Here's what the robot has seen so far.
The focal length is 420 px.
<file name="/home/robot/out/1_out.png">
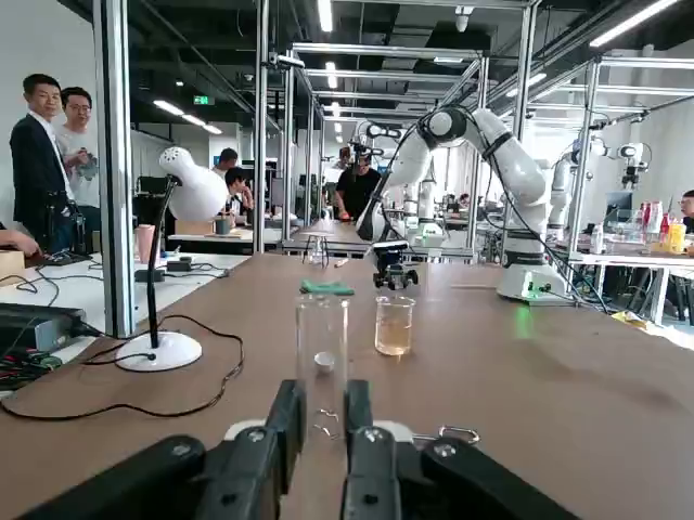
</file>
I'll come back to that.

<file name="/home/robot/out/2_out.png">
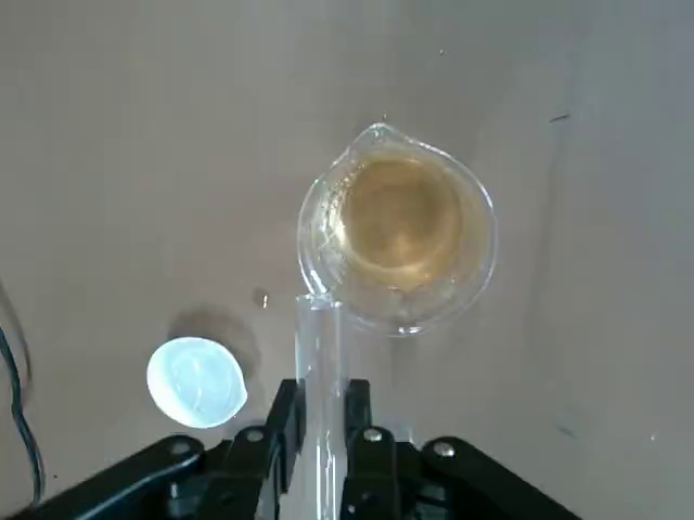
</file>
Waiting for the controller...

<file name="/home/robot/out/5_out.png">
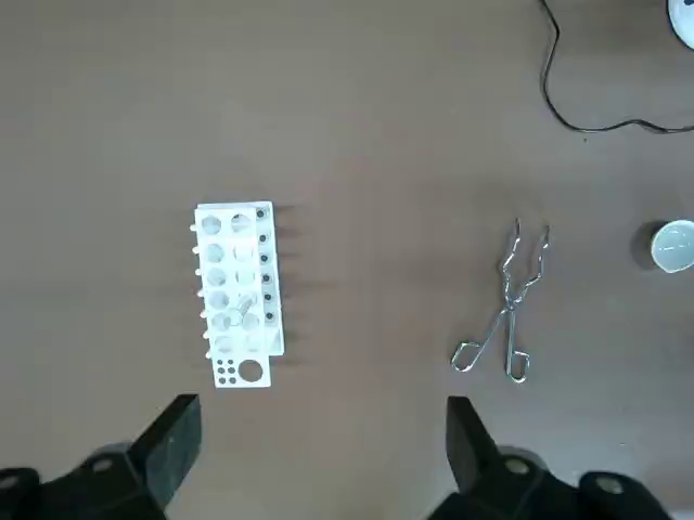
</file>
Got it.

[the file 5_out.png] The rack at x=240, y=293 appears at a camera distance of 19.5 in.
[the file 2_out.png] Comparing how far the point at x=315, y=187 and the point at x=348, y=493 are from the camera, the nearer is the point at x=348, y=493.
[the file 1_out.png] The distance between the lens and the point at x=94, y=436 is 19.4 in.
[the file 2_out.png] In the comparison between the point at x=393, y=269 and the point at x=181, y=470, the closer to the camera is the point at x=181, y=470.
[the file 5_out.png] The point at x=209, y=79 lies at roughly 20.9 in from the camera.
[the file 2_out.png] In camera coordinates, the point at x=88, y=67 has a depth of 9.8 in.
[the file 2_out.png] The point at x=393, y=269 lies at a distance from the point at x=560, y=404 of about 6.0 in.
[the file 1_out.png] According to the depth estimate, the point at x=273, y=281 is 55.4 in from the camera.
